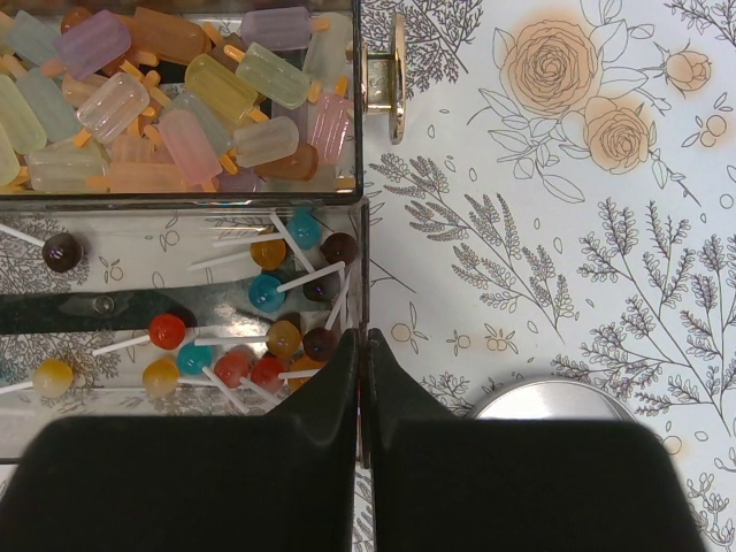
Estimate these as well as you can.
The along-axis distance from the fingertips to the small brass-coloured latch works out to 86 mm.
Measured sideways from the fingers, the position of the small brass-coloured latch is 7 mm to the right.
